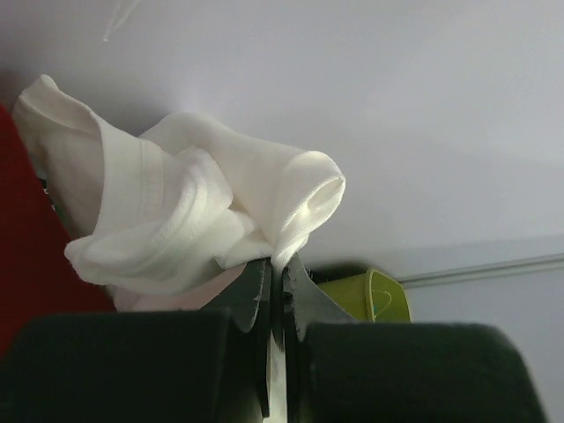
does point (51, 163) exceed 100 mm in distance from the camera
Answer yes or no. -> Yes.
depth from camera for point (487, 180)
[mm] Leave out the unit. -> 394
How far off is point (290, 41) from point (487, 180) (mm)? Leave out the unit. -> 305
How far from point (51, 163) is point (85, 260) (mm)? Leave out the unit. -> 102
